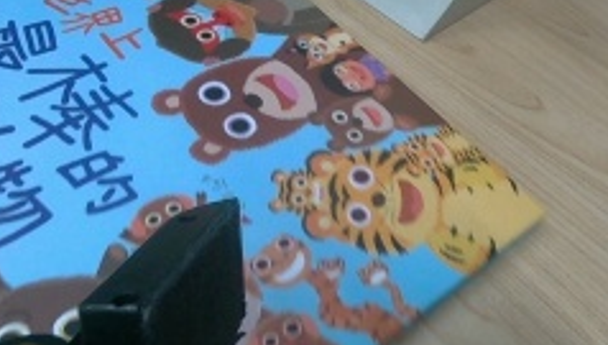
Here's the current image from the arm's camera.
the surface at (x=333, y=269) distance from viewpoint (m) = 0.163
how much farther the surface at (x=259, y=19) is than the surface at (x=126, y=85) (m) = 0.033
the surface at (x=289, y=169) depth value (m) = 0.185
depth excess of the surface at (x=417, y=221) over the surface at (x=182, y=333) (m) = 0.100
